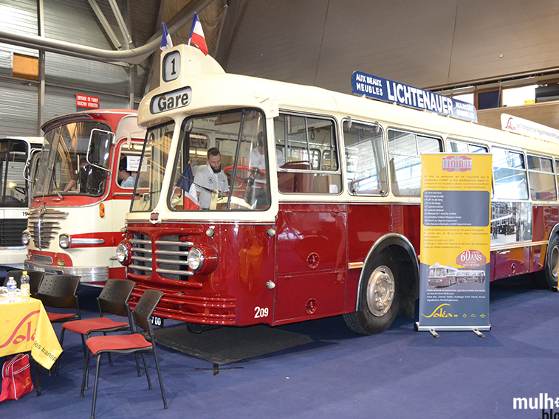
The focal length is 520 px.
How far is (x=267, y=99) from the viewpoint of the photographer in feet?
16.6

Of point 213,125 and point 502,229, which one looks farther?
point 502,229

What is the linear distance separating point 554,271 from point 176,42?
14880 millimetres

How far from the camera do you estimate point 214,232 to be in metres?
4.94

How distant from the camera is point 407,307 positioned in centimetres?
695

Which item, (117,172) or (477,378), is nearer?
(477,378)

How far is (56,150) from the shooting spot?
310 inches

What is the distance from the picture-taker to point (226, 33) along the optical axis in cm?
2265

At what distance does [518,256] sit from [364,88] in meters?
4.10

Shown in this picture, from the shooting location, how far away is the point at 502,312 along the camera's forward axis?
791cm

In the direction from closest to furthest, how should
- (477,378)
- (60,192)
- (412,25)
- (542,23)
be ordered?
(477,378) → (60,192) → (542,23) → (412,25)

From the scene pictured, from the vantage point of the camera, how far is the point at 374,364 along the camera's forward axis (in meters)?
5.34

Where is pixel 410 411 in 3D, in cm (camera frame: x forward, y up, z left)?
(413, -162, -104)

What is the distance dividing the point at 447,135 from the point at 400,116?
42.1 inches

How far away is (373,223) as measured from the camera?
6.07 meters

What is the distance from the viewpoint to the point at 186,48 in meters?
5.47

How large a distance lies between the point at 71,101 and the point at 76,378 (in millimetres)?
14007

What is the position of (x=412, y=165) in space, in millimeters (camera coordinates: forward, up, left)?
(6765, 572, -1730)

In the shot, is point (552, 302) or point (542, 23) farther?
point (542, 23)

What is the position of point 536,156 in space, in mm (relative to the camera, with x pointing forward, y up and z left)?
(9458, 959, -4668)

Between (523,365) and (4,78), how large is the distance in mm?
15704

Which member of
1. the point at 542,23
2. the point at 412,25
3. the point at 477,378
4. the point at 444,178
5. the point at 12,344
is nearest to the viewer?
the point at 12,344

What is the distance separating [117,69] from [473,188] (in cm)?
1510
